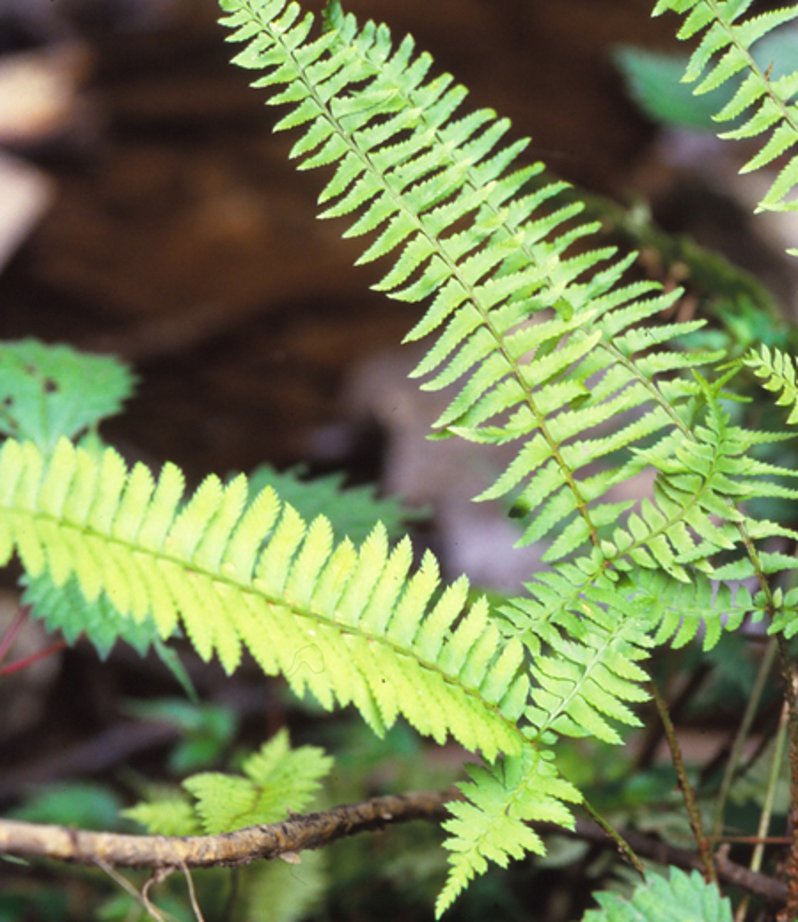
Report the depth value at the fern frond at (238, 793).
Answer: It's about 44.1 cm away.
